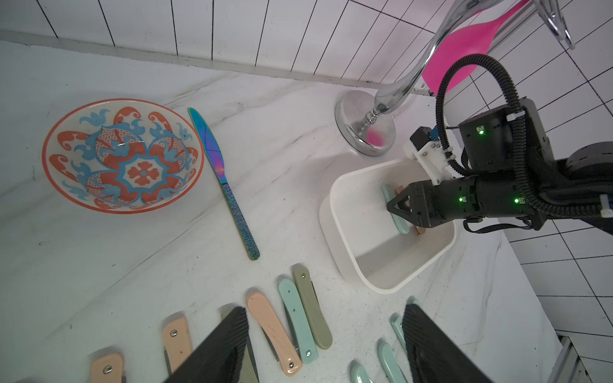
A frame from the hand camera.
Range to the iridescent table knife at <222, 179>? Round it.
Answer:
29cm.
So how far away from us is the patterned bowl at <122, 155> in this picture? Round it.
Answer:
25cm.
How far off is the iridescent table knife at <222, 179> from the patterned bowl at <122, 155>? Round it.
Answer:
11cm.
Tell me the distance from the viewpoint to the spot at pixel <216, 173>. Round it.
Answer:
29cm.
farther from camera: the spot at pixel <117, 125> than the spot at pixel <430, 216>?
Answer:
No.
